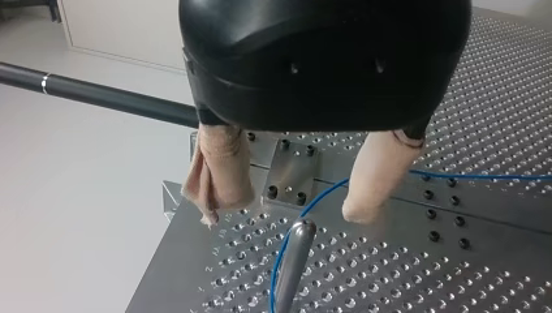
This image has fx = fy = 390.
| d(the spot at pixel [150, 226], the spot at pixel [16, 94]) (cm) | 88 |
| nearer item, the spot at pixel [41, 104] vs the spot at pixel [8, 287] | spot at pixel [8, 287] |
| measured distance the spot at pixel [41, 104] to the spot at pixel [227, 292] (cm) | 157 |
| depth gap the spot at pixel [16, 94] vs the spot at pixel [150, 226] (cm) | 35 |
